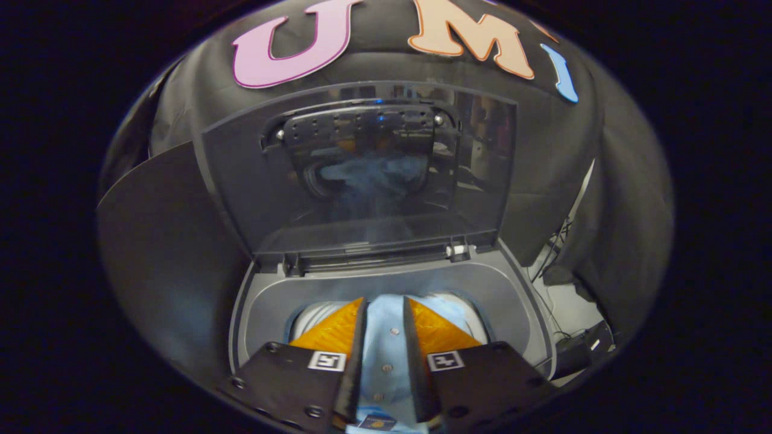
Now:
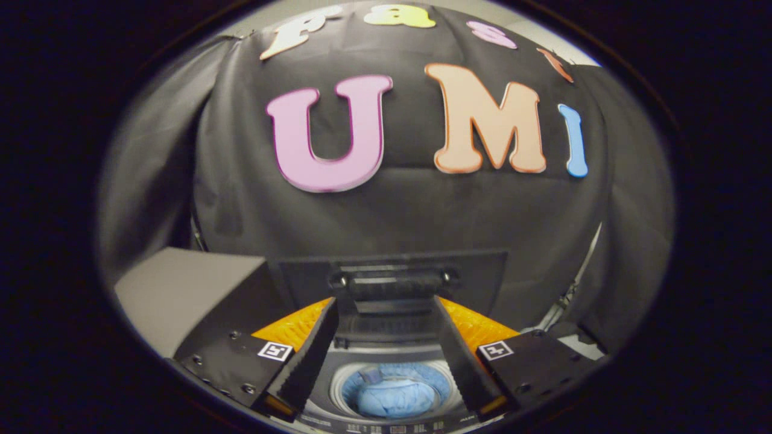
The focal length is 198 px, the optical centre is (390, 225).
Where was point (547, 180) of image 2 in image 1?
[538, 90]
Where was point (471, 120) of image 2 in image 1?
[447, 22]
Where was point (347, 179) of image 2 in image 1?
[306, 67]
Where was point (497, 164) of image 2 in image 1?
[480, 57]
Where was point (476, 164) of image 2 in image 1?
[456, 52]
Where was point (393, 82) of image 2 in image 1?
out of view
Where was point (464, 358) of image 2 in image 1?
on the gripper
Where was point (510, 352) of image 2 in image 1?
on the gripper
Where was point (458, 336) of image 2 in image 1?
on the gripper
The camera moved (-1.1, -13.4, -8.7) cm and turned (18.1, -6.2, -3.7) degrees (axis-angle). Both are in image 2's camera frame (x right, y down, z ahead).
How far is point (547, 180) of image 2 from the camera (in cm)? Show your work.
Match in image 1: (538, 90)
Lens distortion: too large to triangulate
Depth ≈ 40.9 cm
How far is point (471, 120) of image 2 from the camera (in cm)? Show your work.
Match in image 1: (447, 22)
Lens distortion: too large to triangulate
Depth ≈ 33.7 cm
